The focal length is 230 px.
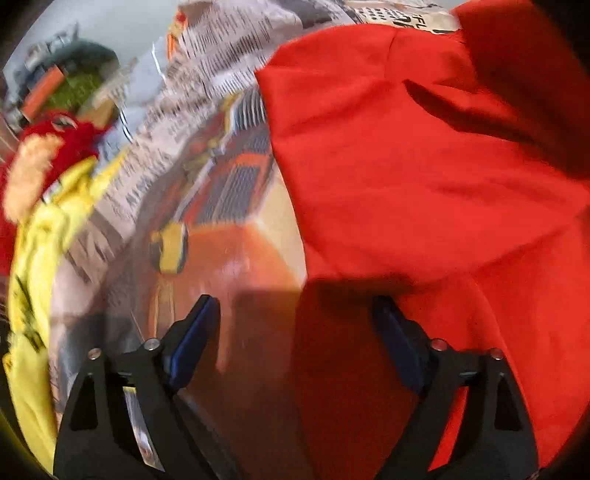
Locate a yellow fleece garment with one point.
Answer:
(33, 266)

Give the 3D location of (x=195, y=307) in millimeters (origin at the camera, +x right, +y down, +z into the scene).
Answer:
(-47, 32, 95)

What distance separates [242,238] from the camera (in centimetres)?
13.1

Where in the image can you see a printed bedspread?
(221, 192)

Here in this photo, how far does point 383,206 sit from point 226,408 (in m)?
0.125

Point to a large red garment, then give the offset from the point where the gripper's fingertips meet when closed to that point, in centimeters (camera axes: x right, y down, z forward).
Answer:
(424, 177), offset (7.0, -6.7, -2.5)

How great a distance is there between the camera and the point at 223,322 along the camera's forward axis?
105 millimetres

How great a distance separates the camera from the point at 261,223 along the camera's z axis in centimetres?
13.5

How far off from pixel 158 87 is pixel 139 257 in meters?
0.223

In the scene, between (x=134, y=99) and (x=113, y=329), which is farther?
(x=134, y=99)

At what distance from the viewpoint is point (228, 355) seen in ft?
0.316

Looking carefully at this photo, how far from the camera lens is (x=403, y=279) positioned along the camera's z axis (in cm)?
9.6

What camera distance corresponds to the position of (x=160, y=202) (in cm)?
16.2

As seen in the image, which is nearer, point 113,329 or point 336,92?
point 113,329

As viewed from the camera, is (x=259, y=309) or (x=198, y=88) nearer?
(x=259, y=309)

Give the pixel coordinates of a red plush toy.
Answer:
(48, 155)

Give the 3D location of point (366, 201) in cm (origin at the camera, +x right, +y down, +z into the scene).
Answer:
(3.6, -1.8, 10.8)

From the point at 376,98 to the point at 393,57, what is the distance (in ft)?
0.245

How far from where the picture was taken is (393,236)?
0.100 m

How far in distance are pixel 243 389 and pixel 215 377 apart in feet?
0.049

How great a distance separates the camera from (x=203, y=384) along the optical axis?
0.087 meters
